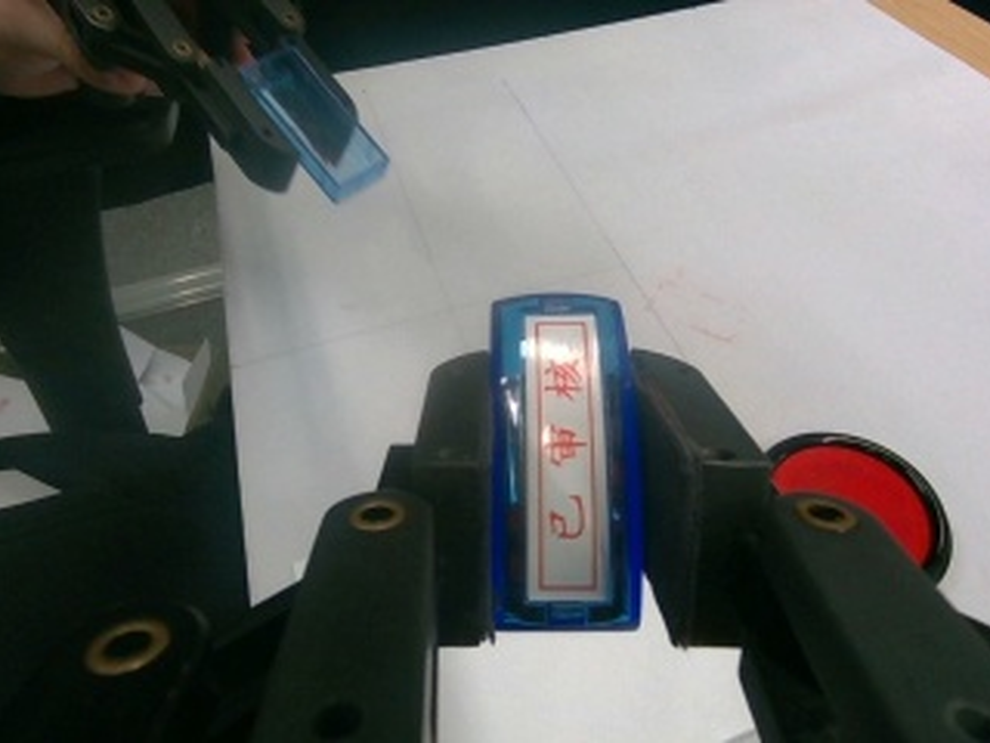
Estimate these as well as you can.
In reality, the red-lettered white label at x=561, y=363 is 1.0 cm wide.
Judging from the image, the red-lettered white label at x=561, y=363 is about 4.0 cm long.
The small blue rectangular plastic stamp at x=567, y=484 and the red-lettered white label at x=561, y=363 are 1.7 cm apart.
